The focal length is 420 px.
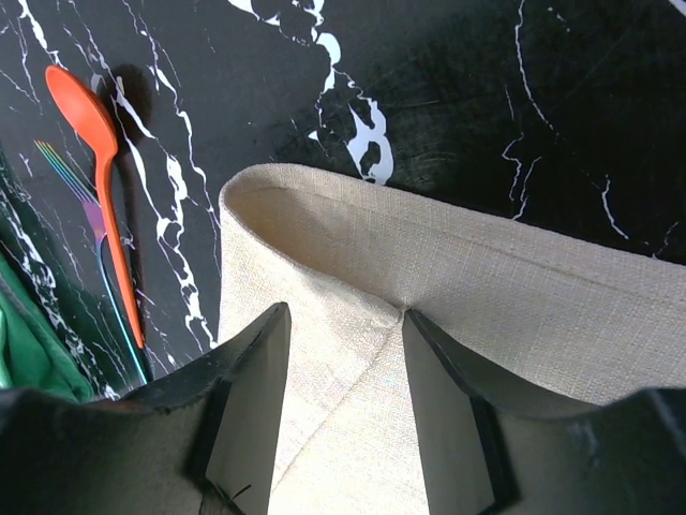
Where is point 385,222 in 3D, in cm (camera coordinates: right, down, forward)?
(1.3, -1.3, 14.1)

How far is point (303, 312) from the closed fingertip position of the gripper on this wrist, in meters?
0.033

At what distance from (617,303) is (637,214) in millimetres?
24

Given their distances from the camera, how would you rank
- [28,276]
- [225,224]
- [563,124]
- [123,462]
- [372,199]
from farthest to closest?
[28,276], [225,224], [372,199], [563,124], [123,462]

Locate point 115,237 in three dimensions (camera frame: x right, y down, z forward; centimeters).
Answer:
(-13.1, -1.4, 23.6)

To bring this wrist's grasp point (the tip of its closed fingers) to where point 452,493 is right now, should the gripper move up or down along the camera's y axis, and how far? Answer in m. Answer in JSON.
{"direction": "down", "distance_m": 0.028}

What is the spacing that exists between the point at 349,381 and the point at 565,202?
112 millimetres

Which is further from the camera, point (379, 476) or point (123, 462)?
point (379, 476)

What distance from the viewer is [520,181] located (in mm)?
115

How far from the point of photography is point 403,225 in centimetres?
13.8

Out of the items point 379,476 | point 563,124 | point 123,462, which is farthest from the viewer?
point 379,476

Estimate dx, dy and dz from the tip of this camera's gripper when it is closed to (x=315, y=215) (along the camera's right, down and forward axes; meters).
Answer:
(-0.010, -0.037, 0.007)

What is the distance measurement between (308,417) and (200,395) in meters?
0.149

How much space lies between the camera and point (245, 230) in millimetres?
166

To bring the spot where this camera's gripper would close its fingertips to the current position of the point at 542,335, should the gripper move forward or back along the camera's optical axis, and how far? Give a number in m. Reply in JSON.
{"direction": "back", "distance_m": 0.025}

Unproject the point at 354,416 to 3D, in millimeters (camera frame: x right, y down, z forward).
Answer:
(3, 70, 189)

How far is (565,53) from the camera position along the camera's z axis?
99 mm

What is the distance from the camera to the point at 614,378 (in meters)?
0.118

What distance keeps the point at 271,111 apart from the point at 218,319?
0.387ft

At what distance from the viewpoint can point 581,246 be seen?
0.111 meters

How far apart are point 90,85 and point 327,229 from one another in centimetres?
15.0

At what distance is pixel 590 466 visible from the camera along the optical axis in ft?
0.141

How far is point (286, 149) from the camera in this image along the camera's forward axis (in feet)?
0.508

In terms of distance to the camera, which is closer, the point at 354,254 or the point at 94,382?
the point at 354,254

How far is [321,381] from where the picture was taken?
7.54 inches

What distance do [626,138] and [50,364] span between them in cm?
44.6

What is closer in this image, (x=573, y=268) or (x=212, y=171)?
(x=573, y=268)
